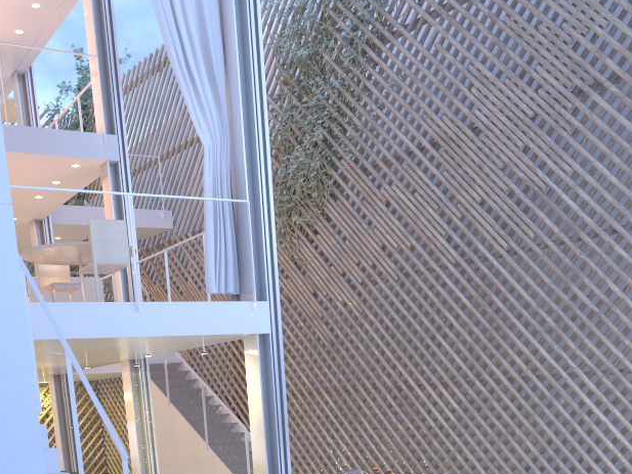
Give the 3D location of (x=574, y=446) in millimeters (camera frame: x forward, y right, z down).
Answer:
(5105, 1575, 1208)

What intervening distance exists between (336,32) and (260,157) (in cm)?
247

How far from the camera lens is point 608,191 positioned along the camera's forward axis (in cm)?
521

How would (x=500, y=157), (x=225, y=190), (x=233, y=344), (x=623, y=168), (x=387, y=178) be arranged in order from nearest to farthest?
(x=225, y=190), (x=623, y=168), (x=500, y=157), (x=233, y=344), (x=387, y=178)

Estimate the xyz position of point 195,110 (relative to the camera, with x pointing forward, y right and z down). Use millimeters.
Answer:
(4796, -615, -590)

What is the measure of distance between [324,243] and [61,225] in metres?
2.69

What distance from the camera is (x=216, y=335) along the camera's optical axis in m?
4.52

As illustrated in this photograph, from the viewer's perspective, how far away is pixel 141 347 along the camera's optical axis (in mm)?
5012

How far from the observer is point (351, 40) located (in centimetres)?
687

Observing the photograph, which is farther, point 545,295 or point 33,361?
point 545,295

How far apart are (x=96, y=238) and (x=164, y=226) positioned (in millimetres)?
4368

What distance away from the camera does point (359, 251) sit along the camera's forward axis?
22.0ft

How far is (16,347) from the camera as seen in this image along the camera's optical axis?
2.07m

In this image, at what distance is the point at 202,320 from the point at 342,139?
278 cm

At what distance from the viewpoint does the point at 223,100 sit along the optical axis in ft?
16.1

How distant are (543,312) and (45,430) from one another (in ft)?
10.7

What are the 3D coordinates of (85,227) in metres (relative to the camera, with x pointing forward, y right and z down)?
(8.41, -2.15, -0.08)

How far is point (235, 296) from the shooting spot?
4798 millimetres

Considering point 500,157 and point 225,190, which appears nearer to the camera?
point 225,190

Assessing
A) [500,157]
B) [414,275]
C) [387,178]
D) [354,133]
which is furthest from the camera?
[387,178]

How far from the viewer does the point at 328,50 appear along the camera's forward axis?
284 inches

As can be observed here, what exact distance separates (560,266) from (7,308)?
5389 mm

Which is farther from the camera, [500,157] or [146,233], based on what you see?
[146,233]
